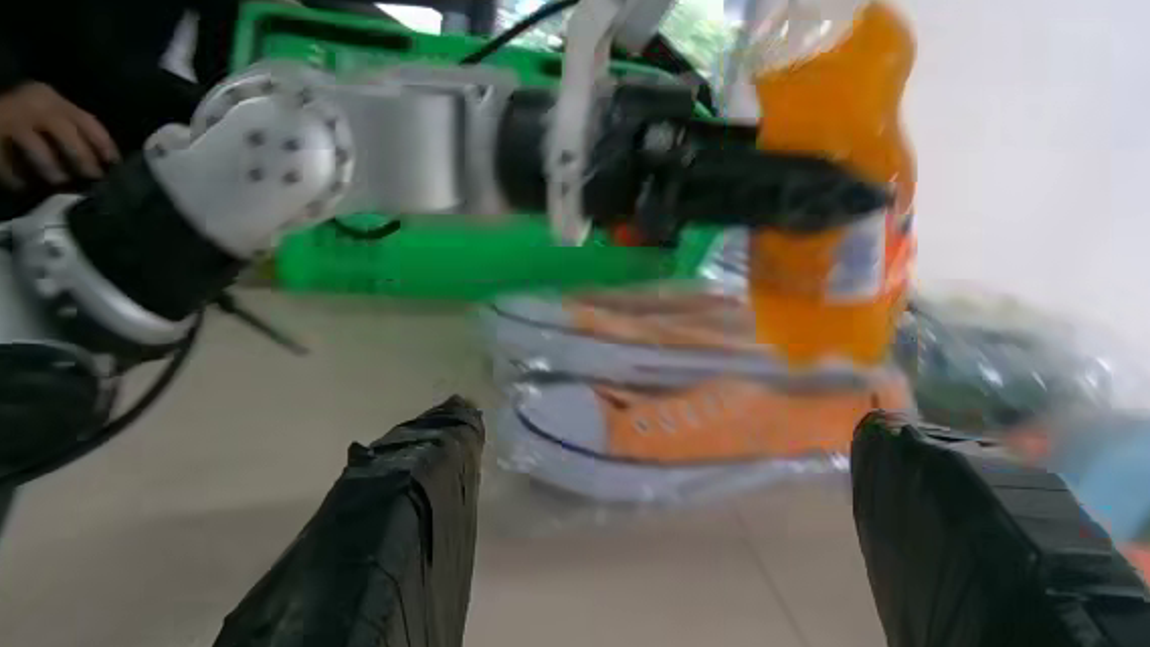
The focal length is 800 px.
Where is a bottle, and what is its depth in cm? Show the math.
Pixel: (829, 61)
Edge pixels: (760, 139), (904, 139)
Span in pixels = 904 - 760 = 144 px
Real span: about 5.0 cm
Distance = focal length * real span / span in pixels = 800 * 5.0 / 144 = 27.8 cm
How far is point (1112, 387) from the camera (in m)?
0.50
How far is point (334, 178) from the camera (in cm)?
29.3
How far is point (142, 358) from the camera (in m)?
0.31
